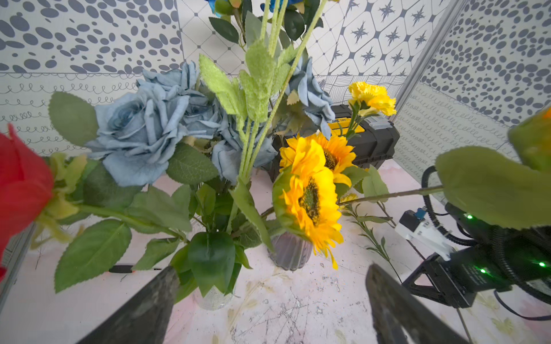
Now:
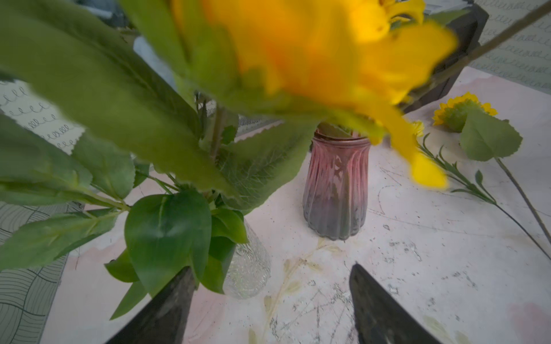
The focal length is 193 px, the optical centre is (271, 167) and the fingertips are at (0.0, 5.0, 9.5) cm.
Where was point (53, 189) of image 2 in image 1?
[159, 226]
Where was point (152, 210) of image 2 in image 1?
[204, 243]
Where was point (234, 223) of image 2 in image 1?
[241, 254]
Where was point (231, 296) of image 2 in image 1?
[200, 307]
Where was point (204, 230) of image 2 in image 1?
[231, 258]
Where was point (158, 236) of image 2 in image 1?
[206, 259]
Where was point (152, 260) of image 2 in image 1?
[204, 272]
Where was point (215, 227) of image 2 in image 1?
[235, 257]
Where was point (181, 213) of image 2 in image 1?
[218, 246]
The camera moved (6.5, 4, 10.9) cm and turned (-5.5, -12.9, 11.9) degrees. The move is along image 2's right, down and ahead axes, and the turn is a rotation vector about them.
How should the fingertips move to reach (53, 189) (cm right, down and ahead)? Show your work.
In image 1: (159, 226)
Lens distortion: small
With the camera's turn undone = (159, 226) rotated by (5.5, 12.9, -11.9) degrees = (224, 217)
Parallax in x = 224 − 53 = 171 px
Pixels from centre = 224 − 271 = -47 px
Depth = (focal length × move right − pixels from centre × move ahead) / parallax = (193 × 6.5 − (-47) × 10.9) / 171 = (1254.5 − (-512.3)) / 171 = 1766.8 / 171 = 10.3 cm
Right of the camera = (x − centre x) × depth / focal length = (53 − 271) × 10.3 / 193 = -11.6 cm
Down from the camera = (y − centre y) × depth / focal length = (189 − 167) × 10.3 / 193 = 1.2 cm
From the fingertips = (right, down, depth) − fingertips = (-11.6, 1.2, 10.3) − (0.0, 5.0, 9.5) = (-11.6, -3.8, 0.8) cm
Is that point where the fingertips would close? no
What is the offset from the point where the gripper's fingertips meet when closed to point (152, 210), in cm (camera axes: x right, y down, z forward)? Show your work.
In image 1: (204, 243)
Lens distortion: small
With the camera's turn undone = (204, 243) rotated by (5.5, 12.9, -11.9) degrees = (265, 227)
Parallax in x = 265 − 152 = 113 px
Pixels from centre = 265 − 271 = -6 px
Depth = (focal length × move right − pixels from centre × move ahead) / parallax = (193 × 6.5 − (-6) × 10.9) / 113 = (1254.5 − (-65.4)) / 113 = 1319.9 / 113 = 11.7 cm
Right of the camera = (x − centre x) × depth / focal length = (152 − 271) × 11.7 / 193 = -7.2 cm
Down from the camera = (y − centre y) × depth / focal length = (210 − 167) × 11.7 / 193 = 2.6 cm
From the fingertips = (right, down, depth) − fingertips = (-7.2, 2.6, 11.7) − (0.0, 5.0, 9.5) = (-7.2, -2.4, 2.2) cm
Is that point where the fingertips would close? no
